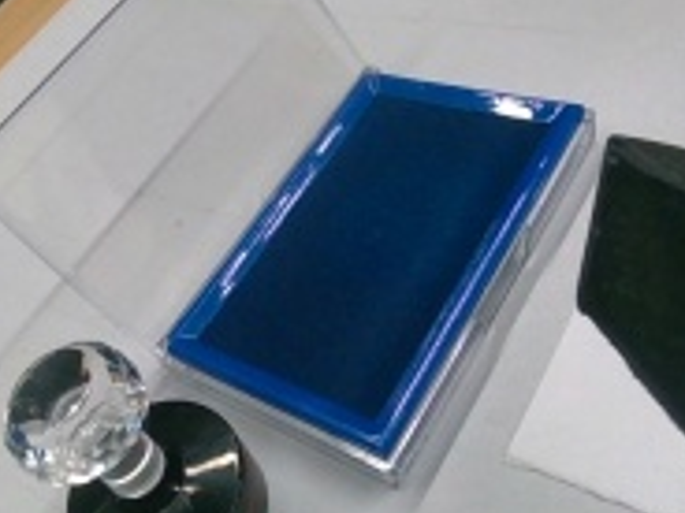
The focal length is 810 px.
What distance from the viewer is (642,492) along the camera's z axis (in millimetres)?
207

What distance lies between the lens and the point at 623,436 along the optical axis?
0.217 metres

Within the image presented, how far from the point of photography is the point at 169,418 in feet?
0.743

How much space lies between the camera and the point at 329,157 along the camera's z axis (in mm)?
288

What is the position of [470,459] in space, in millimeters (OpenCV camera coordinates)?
(33, 54, 224)

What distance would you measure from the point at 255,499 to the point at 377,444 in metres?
0.037

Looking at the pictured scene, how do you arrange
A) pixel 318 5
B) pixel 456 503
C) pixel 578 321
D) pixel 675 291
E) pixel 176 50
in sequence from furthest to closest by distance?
1. pixel 318 5
2. pixel 176 50
3. pixel 578 321
4. pixel 456 503
5. pixel 675 291

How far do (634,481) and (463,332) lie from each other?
0.183 ft

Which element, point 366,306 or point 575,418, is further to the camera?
point 366,306

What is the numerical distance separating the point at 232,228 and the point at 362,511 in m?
0.119

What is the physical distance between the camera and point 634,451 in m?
0.214

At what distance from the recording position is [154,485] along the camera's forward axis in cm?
20.6

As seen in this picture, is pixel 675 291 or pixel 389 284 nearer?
pixel 675 291

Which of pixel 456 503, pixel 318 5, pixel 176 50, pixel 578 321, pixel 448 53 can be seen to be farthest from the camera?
pixel 448 53

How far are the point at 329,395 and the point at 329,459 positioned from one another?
0.019 m

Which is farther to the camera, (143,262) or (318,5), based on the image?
(318,5)

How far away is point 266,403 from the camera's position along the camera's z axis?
23.3cm

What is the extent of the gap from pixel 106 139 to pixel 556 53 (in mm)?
171

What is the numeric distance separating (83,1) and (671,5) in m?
0.306

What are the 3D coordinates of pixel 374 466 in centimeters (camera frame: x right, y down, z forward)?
(0.7, 5.5, 21.5)

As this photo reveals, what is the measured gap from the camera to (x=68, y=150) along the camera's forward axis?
9.38 inches

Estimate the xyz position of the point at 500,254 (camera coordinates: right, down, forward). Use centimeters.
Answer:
(4.5, -0.1, 24.4)

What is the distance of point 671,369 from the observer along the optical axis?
0.096 m
